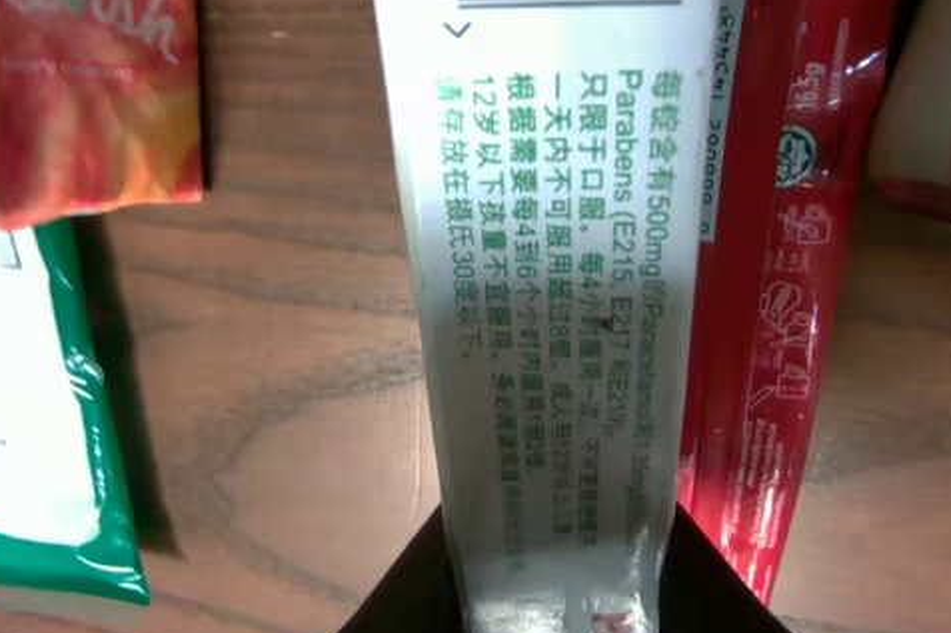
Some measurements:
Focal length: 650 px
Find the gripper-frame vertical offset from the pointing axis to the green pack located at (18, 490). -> down by 24 mm
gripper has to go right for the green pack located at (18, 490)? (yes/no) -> no
